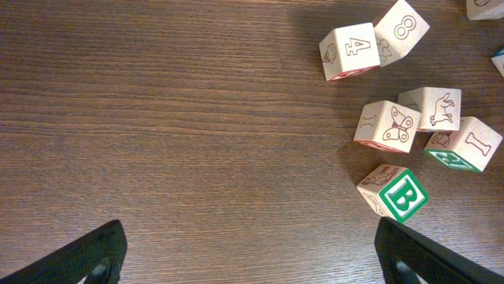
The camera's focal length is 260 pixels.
the green block near column 403, row 196 / the pale block near column 462, row 148 distance	5.8 centimeters.
object width the green block near column 403, row 196	2.9 centimeters.
